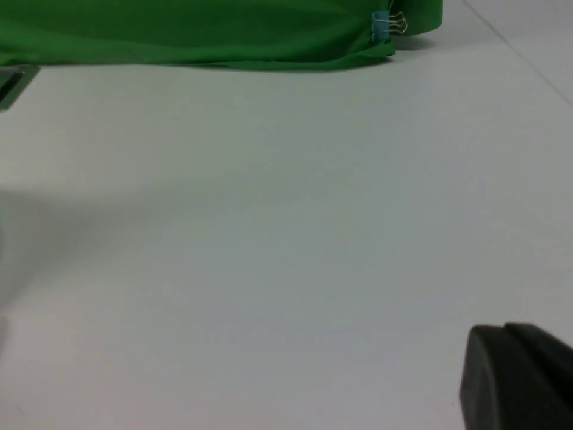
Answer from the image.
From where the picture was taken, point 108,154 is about 46.5 centimetres away.
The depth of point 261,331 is 30.3 centimetres.
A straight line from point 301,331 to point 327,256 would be 6.8 centimetres long.
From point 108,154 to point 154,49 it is 21.3 centimetres.
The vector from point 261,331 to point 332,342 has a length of 4.0 centimetres.
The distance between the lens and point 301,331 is 30.2 centimetres.
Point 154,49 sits 62.7 centimetres from the camera.
